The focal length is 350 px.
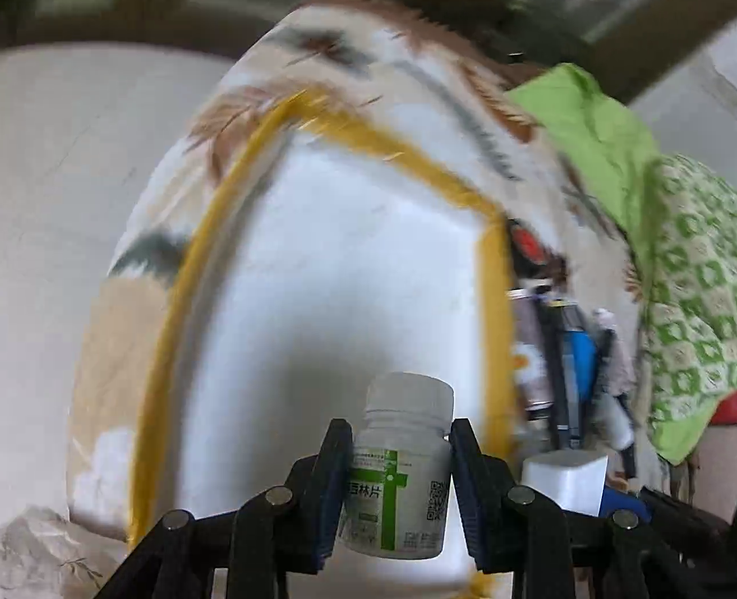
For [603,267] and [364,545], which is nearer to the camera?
[364,545]

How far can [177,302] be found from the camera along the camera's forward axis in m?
0.124

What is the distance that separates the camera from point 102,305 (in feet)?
0.553

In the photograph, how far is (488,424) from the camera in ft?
0.673

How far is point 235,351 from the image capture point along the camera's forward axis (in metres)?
0.173

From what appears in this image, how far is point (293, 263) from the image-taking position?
21.0cm

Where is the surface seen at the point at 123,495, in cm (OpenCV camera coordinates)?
(-12.6, 9.2, 12.6)

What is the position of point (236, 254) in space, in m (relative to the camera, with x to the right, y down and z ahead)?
(-0.076, -0.027, 0.193)

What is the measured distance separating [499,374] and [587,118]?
60.7 cm

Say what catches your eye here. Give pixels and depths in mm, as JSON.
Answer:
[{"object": "white tray", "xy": [346, 269], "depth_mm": 227}]

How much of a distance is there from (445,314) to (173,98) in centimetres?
100.9

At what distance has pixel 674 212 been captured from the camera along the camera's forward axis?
0.356 meters

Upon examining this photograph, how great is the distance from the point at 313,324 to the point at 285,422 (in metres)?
0.058

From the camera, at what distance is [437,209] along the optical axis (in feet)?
0.926

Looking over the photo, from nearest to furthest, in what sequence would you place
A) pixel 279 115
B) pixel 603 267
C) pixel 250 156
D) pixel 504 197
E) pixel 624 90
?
pixel 250 156
pixel 279 115
pixel 504 197
pixel 603 267
pixel 624 90

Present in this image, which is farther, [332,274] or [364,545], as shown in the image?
[332,274]

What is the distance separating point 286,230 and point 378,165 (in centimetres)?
8.8

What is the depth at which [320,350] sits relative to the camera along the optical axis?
0.644 feet
